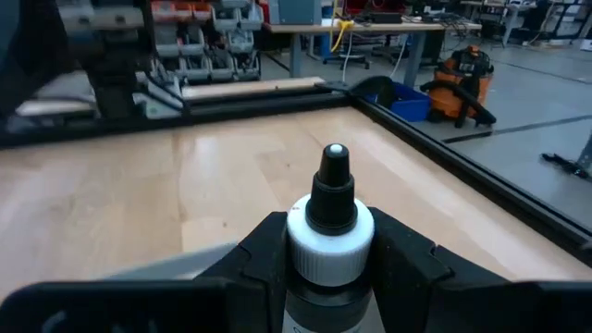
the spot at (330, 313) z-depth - 9 cm.
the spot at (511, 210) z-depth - 29 cm.
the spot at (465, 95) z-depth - 234 cm.
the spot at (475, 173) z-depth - 32 cm.
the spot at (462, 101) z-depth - 242 cm.
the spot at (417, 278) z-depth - 6 cm.
